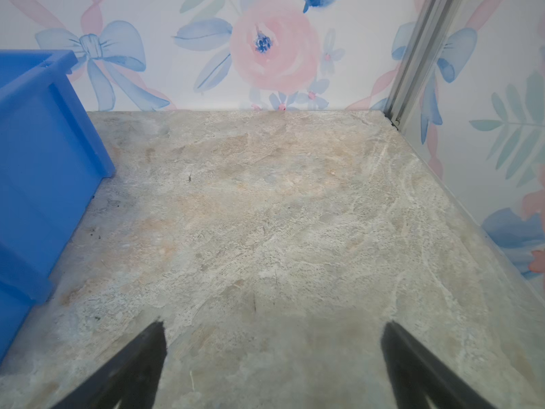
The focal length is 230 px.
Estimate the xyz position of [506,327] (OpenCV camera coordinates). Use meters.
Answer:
(0.193, 0.094, 0.180)

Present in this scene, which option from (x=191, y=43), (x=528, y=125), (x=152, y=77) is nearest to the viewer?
(x=528, y=125)

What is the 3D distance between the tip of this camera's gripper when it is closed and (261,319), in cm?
9.4

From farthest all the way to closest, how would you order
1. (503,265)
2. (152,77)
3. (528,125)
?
(152,77) > (528,125) > (503,265)

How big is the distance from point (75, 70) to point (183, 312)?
40.8cm

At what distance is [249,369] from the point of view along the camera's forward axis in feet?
0.527

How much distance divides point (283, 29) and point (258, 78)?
7.8 centimetres

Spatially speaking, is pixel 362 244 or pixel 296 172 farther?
pixel 296 172

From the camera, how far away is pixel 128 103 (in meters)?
0.408

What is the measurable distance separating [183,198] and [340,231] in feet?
0.576

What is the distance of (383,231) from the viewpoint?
238 mm

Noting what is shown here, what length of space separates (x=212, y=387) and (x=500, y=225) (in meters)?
0.369

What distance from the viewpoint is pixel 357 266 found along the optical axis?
0.696 feet

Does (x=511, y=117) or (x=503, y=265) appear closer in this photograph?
(x=503, y=265)

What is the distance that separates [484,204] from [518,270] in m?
0.084

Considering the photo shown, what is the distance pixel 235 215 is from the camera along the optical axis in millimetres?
249

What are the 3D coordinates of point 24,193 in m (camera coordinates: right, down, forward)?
(-0.183, -0.007, 0.177)

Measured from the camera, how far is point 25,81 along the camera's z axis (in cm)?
17.8

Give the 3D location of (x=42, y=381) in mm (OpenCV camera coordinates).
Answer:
(-150, 108, 156)

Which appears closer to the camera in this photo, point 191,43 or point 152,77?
point 191,43

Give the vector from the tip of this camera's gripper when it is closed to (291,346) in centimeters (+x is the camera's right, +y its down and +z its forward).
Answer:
(0.9, 4.8, 7.5)

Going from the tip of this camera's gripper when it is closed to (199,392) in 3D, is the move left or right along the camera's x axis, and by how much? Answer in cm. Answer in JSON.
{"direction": "left", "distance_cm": 5.2}

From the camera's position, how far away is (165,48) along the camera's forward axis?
1.192ft

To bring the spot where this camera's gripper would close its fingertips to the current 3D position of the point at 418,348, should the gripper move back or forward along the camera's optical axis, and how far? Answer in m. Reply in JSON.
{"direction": "back", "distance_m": 0.020}

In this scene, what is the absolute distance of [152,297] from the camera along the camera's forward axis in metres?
0.192

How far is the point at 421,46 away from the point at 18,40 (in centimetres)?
60.5

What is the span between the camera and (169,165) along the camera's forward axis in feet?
0.983
